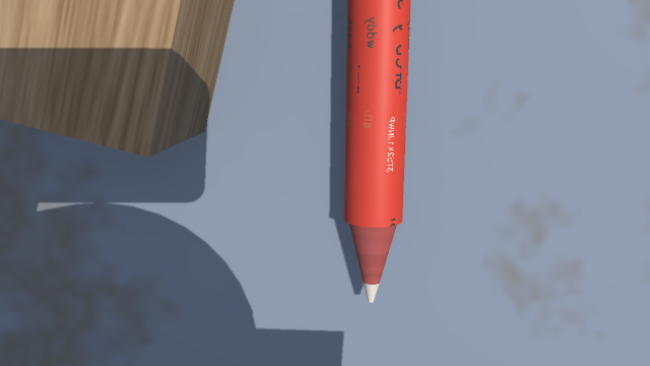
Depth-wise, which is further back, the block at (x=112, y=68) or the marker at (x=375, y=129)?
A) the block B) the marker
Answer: B
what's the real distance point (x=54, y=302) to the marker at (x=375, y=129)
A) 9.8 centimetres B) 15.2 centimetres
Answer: A
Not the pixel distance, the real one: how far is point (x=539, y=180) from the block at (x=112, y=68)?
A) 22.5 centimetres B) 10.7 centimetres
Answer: B
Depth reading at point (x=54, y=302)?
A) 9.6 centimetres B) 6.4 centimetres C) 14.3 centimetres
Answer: C
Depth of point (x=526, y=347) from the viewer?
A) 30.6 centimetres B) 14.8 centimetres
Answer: B
